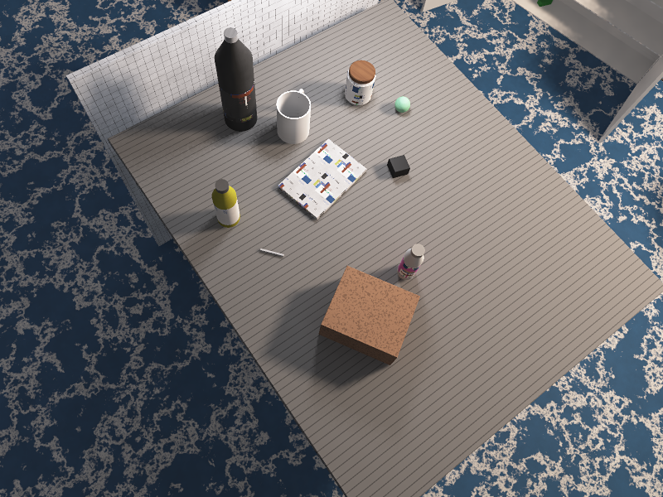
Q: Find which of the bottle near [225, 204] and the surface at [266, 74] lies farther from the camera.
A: surface at [266, 74]
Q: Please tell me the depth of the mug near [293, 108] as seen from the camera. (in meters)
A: 1.48
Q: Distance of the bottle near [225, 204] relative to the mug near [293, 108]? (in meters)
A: 0.37
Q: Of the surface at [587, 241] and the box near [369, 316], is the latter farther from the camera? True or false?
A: false
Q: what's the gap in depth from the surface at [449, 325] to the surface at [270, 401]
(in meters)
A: 0.70
